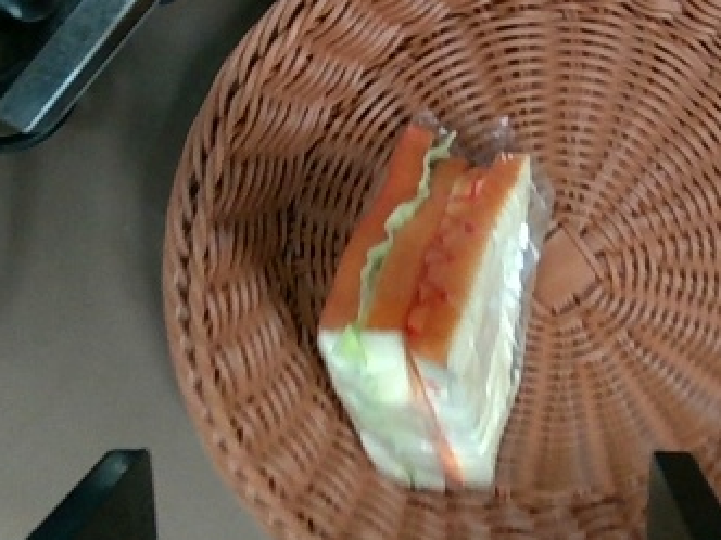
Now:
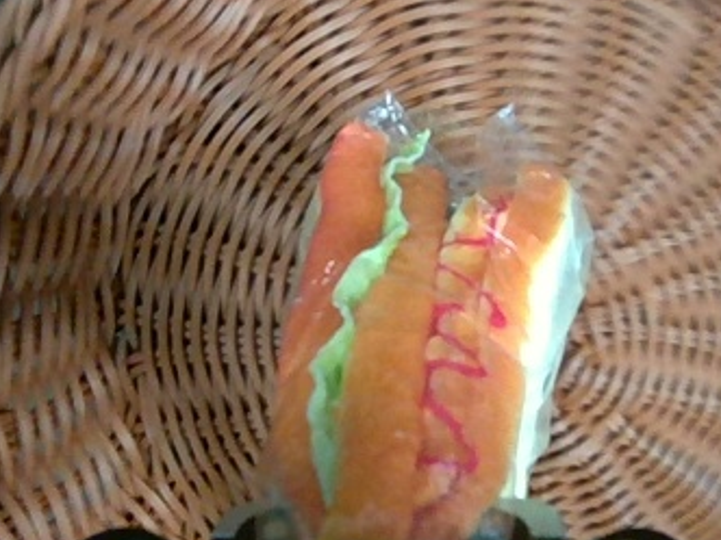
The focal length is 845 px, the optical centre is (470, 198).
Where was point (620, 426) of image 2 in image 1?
[624, 339]
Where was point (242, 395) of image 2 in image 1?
hidden
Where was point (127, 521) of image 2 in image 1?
[286, 369]
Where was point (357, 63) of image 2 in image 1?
[466, 75]
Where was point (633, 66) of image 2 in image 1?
[656, 91]
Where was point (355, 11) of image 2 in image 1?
[467, 39]
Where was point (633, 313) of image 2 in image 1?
[640, 261]
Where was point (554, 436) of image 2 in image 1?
[576, 342]
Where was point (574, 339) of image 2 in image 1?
[597, 275]
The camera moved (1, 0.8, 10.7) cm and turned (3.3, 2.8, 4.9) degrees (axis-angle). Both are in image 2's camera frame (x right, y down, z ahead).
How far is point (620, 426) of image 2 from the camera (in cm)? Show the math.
In image 1: (624, 339)
Lens distortion: small
Without the rotation = (624, 339) rotated by (-3.3, -2.8, -4.9) degrees = (597, 376)
Shift in y = 376 - 426 = -50 px
Pixels from centre = 376 - 198 = 178 px
Depth = (focal length · move down - pixels from centre · move ahead) / shift = (845 · 0.8 - 178 · 10.7) / (-50) = (676 - 1904.6) / (-50) = -1228.6 / (-50) = 24.6 cm
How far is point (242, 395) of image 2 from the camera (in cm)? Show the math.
In image 1: hidden, so can't triangulate
Depth by eye ≈ 23.7 cm
